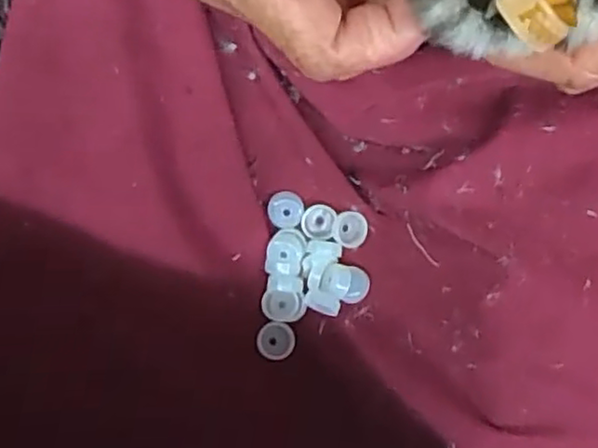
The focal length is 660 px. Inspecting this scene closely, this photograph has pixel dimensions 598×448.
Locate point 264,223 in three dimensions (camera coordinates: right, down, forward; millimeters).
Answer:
(-15, 0, 303)

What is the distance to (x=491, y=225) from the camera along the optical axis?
24.8 centimetres

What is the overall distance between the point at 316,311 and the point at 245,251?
0.140ft

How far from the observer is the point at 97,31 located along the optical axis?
0.275 meters

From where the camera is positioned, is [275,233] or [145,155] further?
[275,233]

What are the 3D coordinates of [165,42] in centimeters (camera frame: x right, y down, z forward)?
(-5.5, -7.5, 27.9)

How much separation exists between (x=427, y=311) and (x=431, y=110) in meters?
0.084

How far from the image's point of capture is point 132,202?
273mm

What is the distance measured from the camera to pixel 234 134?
288 mm

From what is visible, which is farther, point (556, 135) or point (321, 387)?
point (321, 387)

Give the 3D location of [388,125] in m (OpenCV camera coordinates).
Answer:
(0.037, -0.041, 0.271)

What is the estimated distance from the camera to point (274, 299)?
0.997ft

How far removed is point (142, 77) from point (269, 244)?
0.300 feet

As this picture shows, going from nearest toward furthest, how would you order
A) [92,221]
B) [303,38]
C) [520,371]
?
1. [303,38]
2. [520,371]
3. [92,221]

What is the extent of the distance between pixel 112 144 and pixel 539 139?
0.168 m

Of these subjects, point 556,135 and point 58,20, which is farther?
point 58,20

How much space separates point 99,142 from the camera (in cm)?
27.1

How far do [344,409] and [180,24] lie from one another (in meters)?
0.176

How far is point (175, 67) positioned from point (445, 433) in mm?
183

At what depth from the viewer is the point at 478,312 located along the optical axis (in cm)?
24.9

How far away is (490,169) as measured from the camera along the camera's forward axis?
250 millimetres

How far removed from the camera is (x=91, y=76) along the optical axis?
27.3 centimetres

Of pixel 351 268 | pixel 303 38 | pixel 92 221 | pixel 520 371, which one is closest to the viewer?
pixel 303 38
